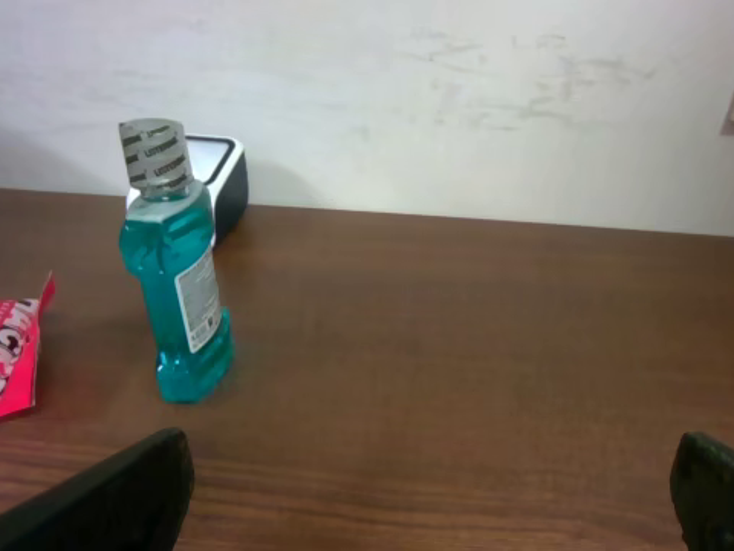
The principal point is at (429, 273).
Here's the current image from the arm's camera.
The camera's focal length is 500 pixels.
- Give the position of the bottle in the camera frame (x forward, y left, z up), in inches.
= (10.7, 5.7, 0.9)
